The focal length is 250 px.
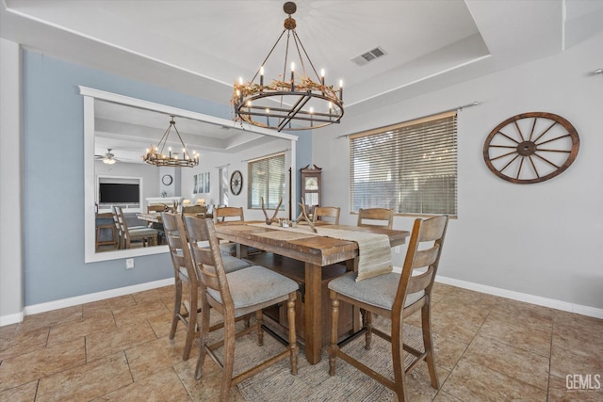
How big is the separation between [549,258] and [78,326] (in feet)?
14.5

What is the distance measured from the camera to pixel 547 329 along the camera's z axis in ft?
6.79

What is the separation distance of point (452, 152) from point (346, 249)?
253cm

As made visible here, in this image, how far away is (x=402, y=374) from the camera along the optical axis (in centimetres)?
124

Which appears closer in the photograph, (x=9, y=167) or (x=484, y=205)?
(x=9, y=167)

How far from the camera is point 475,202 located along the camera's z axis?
299cm

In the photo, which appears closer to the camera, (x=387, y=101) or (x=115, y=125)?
(x=115, y=125)

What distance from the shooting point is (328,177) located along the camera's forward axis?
14.9ft

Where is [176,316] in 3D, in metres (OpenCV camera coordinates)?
(-0.94, 0.87, 1.91)

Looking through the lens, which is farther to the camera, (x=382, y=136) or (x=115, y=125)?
(x=382, y=136)

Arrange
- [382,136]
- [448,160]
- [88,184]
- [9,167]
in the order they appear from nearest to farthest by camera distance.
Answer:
[9,167] → [88,184] → [448,160] → [382,136]

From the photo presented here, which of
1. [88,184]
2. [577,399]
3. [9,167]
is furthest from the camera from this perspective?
[88,184]

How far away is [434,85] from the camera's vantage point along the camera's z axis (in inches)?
122

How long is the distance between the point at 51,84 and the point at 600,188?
17.2 feet

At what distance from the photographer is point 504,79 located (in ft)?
9.10

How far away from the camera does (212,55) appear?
3.02 metres

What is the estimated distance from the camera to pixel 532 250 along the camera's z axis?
104 inches

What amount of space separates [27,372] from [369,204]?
385cm

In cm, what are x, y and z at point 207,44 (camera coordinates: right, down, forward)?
(-105, -175, 284)

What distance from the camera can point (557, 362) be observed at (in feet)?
5.42

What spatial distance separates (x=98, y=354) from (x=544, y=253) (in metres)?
3.98

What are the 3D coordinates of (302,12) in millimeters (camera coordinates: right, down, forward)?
(13, -1751, 2355)

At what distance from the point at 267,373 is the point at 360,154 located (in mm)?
3373
